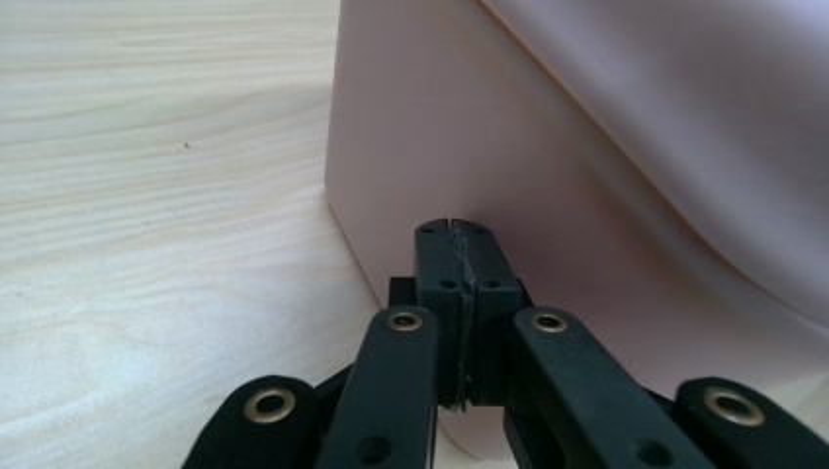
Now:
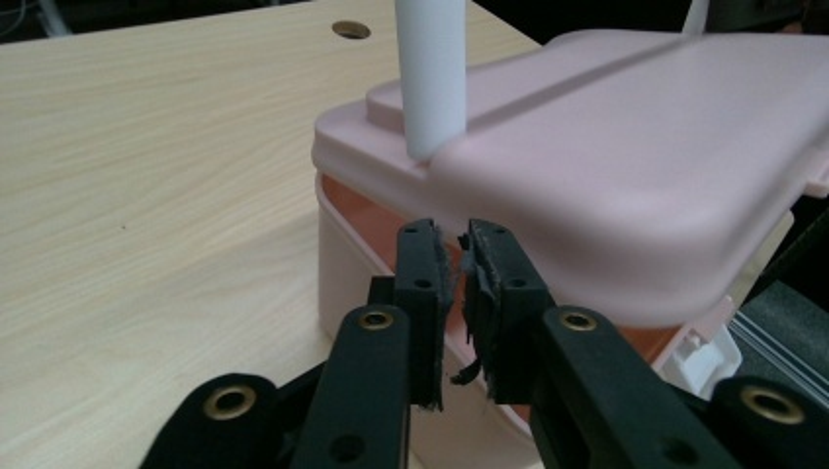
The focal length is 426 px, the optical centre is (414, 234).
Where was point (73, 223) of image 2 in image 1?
[122, 126]
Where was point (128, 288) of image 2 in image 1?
[171, 233]
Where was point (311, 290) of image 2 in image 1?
hidden
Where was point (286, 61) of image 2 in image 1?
out of view
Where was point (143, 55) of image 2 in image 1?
out of view
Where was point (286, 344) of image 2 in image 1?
hidden
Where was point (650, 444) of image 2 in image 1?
on the gripper
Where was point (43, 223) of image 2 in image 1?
[84, 117]
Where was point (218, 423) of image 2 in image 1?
on the gripper
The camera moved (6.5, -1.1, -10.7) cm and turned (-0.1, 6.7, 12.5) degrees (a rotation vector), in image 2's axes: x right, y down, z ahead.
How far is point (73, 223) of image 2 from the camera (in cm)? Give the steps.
In image 1: (122, 126)
Lens distortion: small
Without the rotation = (122, 126) rotated by (0.1, -6.7, -12.5) degrees = (23, 193)
Disparity in x = 23 − 73 = -50 px
Pixels from centre = 23 − 414 = -391 px
Depth = (focal length × move right − pixels from centre × move ahead) / disparity = (426 × 6.5 − (-391) × (-10.7)) / (-50) = (2769 − 4183.7) / (-50) = -1414.7 / (-50) = 28.3 cm
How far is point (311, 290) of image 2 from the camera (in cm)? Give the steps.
In image 1: hidden, so can't triangulate
Depth by eye ≈ 29.6 cm
